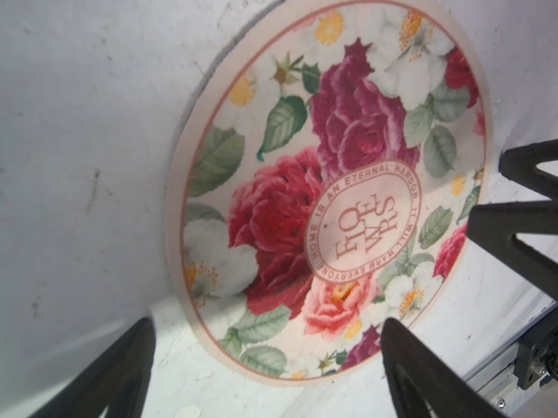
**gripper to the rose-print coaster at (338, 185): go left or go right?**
right

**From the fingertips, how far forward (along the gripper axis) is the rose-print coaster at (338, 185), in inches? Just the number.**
1.5

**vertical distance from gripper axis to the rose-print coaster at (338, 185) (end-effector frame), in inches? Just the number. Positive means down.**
-1.5

